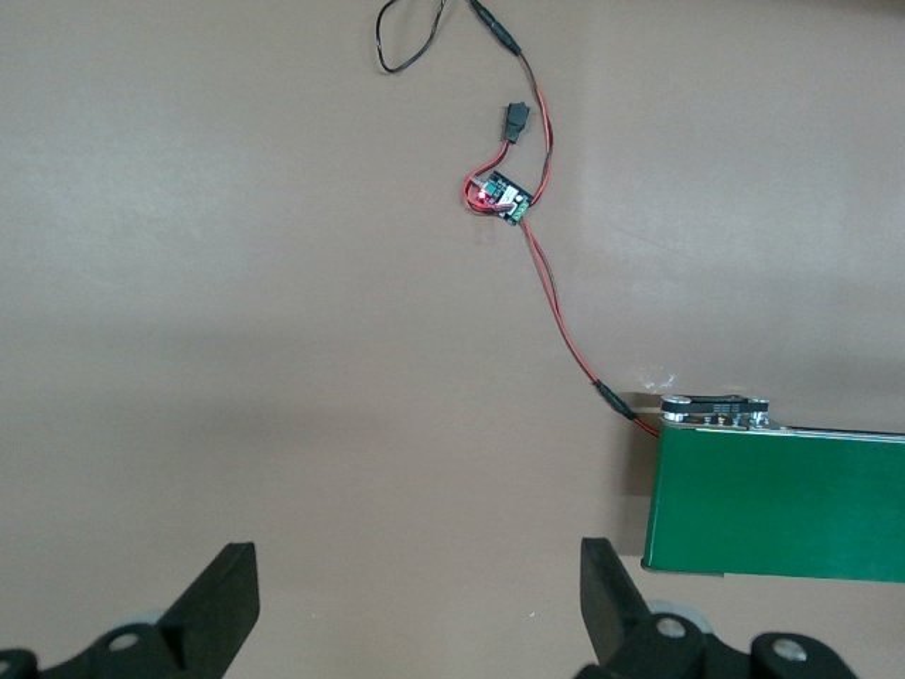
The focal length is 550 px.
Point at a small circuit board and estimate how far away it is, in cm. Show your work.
Pixel: (498, 191)
Edge pixels: (483, 183), (524, 212)
Apparent size = √((524 - 483)² + (212 - 183)²) = 50 px
Real size ≈ 5.0 cm
Depth = focal length · real size / apparent size = 550 · 5.0 / 50 = 55.0 cm
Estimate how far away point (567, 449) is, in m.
0.604
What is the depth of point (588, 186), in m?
0.565
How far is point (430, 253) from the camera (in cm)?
57.1
